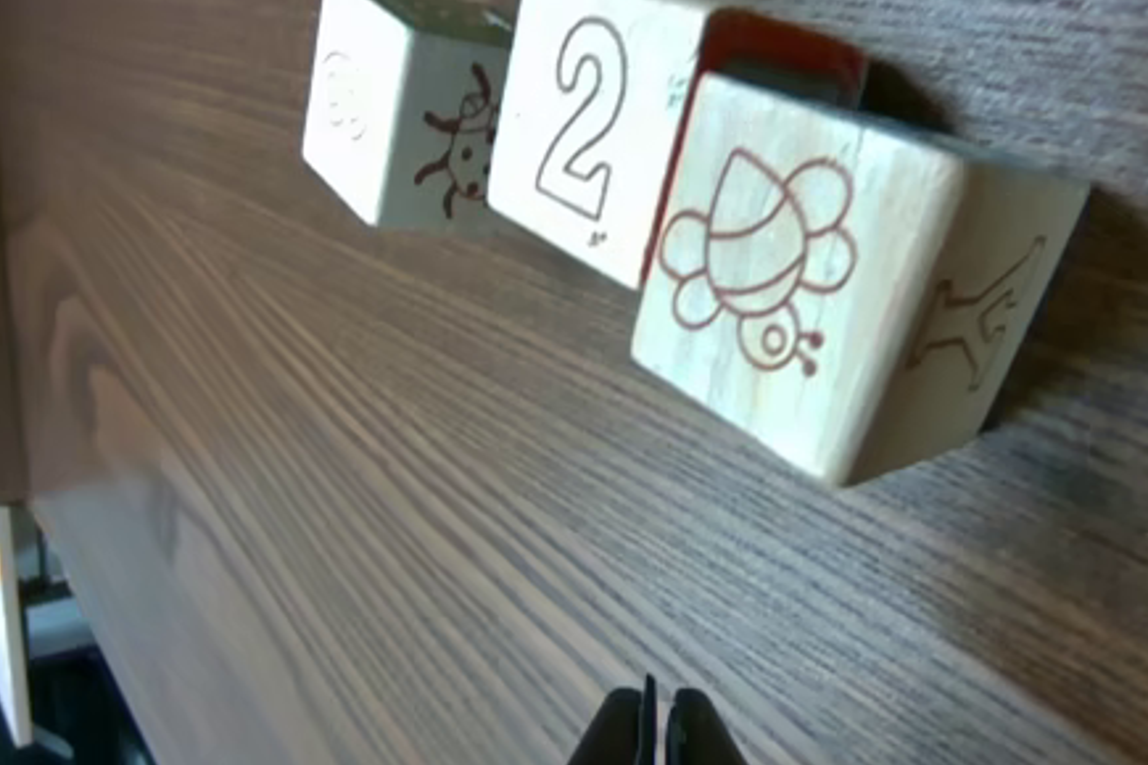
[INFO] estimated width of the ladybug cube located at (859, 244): 3.8 centimeters.
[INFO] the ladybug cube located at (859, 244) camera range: 7.1 centimeters.
